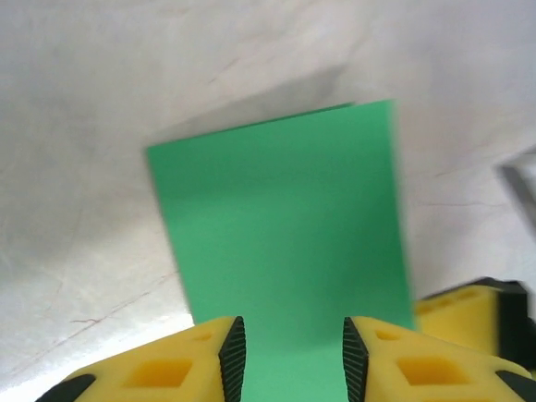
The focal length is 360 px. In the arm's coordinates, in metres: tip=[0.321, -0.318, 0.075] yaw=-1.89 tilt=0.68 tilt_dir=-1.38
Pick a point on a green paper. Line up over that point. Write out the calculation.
Green paper: at (280, 213)
Going straight down, the gripper lands at: (211, 277)
Error right in the picture ≈ 0.028 m
Error up in the picture ≈ 0.022 m
Picture right, in the arm's axes = (cos(yaw), sin(yaw)) = (cos(-1.89), sin(-1.89)) = (-0.314, -0.949)
Picture up, in the arm's axes = (-sin(yaw), cos(yaw)) = (0.949, -0.314)
Move = error right × picture right + error up × picture up = 0.028 × (-0.314, -0.949) + 0.022 × (0.949, -0.314) = (0.012, -0.033) m
New position = tip + move = (0.321, -0.318) + (0.012, -0.033) = (0.333, -0.351) m
Distance to move = √(0.012² + (-0.033)²) = 0.035 m
Lined up already (within 0.02 m)? 0.035 ≥ 0.02, so no
